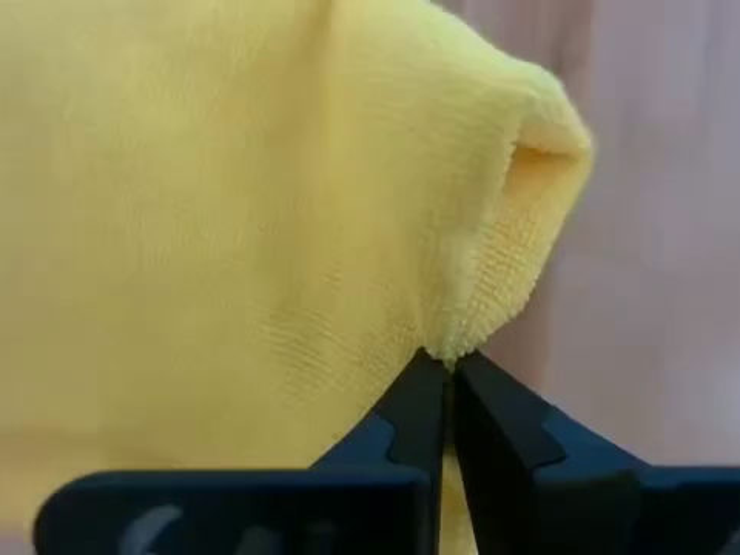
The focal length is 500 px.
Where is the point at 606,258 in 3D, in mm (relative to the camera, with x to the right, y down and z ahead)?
(75, -6, 154)

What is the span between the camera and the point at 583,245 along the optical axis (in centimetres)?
15.3

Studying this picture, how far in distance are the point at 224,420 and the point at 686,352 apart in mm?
143

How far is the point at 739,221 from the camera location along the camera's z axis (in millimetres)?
159

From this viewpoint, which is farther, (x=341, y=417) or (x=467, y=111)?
(x=341, y=417)

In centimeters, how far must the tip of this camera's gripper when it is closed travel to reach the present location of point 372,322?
2.2

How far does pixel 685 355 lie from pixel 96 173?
0.182 metres

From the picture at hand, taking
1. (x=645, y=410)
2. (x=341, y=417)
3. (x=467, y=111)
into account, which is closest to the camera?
(x=467, y=111)

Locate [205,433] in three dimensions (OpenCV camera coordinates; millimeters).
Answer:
(-43, 41, 134)

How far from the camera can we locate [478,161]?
3.98 inches

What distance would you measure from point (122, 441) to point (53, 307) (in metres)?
0.039

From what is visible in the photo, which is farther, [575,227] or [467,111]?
[575,227]

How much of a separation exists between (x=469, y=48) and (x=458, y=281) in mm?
50

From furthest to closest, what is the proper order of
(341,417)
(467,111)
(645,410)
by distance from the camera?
(645,410) > (341,417) > (467,111)

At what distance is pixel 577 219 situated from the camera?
0.505ft

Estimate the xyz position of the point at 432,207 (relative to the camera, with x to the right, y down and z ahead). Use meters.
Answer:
(0.014, -0.015, 0.107)

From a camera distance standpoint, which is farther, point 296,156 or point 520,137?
point 296,156

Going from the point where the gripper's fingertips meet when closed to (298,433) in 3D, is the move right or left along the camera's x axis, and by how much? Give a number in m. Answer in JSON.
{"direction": "left", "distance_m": 0.035}

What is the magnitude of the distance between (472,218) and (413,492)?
0.077m

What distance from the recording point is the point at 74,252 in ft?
0.440

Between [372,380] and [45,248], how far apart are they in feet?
0.302

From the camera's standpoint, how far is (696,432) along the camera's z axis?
153mm

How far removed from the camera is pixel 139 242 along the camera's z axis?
13.4 centimetres

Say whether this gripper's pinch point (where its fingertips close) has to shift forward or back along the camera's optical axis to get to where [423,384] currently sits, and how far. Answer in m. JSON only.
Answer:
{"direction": "back", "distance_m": 0.024}

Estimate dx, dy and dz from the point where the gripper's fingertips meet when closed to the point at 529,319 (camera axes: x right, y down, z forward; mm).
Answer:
(33, -7, 42)

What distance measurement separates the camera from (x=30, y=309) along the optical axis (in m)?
0.133

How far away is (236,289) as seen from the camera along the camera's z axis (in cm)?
13.5
